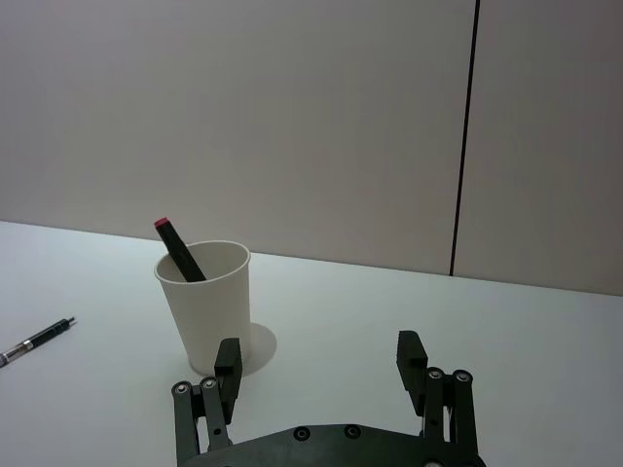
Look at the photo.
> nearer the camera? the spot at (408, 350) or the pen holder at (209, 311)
the spot at (408, 350)
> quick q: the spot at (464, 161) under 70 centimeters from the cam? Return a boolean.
true
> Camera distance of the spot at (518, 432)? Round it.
about 31 centimeters
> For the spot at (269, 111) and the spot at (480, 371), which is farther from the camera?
the spot at (269, 111)
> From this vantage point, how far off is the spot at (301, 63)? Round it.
about 48 centimeters
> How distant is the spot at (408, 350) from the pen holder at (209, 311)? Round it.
about 23 centimeters
